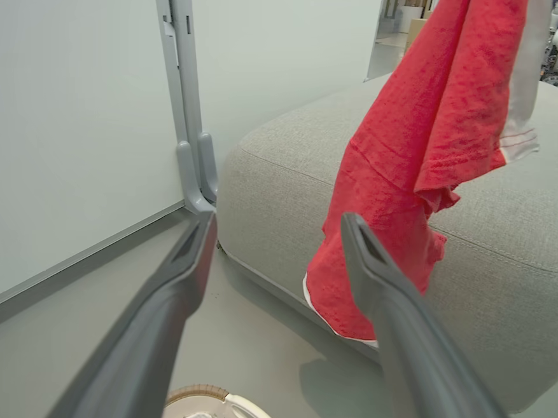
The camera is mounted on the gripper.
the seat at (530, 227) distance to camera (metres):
0.344
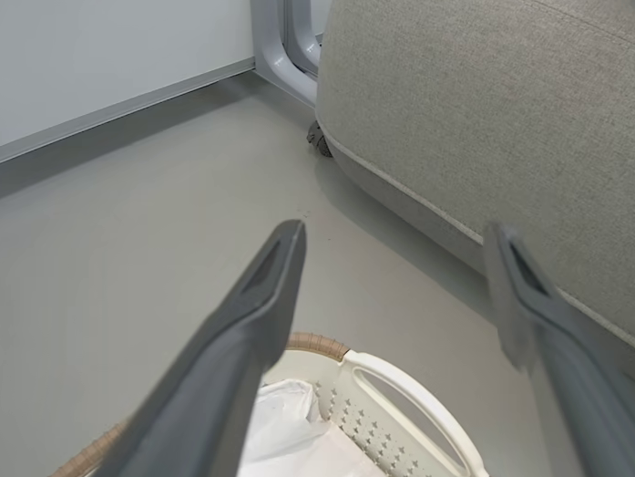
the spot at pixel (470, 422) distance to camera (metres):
0.422
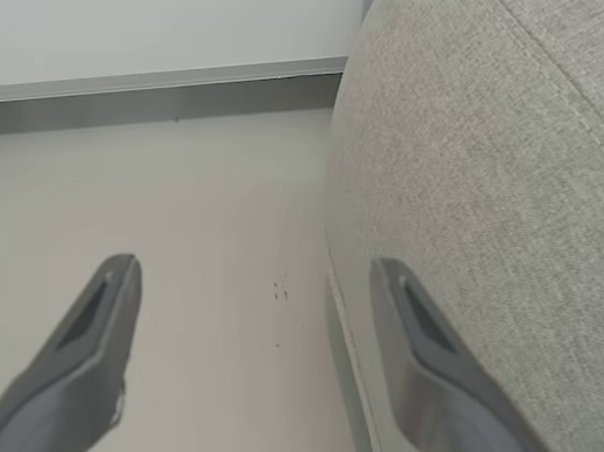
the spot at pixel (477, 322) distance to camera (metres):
0.193
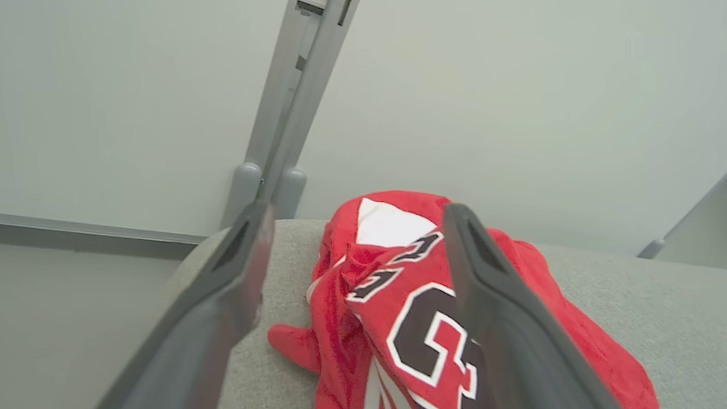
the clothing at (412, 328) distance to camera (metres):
0.186
